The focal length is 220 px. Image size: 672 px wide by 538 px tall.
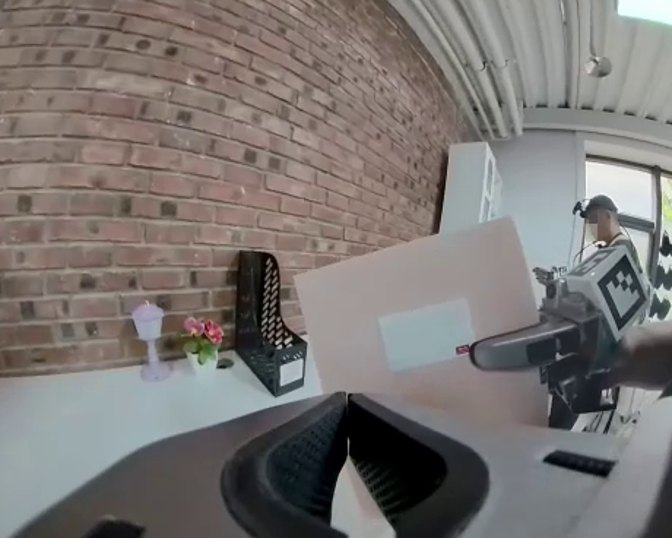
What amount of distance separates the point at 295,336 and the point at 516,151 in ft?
9.146

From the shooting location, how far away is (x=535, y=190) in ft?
5.618

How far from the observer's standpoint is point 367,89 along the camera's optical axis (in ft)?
2.719

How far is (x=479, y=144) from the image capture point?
119.4 centimetres

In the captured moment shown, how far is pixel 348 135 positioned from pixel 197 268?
2.373 ft

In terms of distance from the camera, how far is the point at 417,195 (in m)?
1.239

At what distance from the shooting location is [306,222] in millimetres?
756

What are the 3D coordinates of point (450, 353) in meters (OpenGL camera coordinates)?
(0.104, -0.075, -0.177)

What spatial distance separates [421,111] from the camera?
1138 millimetres

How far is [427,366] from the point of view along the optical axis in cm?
18.1

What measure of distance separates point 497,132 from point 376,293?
2.690m

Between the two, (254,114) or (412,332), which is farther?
(254,114)

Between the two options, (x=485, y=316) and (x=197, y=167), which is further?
(x=197, y=167)

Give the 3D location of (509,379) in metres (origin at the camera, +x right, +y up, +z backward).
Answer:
(0.164, -0.101, -0.160)

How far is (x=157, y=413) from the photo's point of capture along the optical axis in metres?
0.321

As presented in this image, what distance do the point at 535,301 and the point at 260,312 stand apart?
619 millimetres

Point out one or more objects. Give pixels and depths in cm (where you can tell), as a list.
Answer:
- folder (421,319): 18.6 cm
- file holder (268,339)

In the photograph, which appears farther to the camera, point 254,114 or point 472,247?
point 254,114
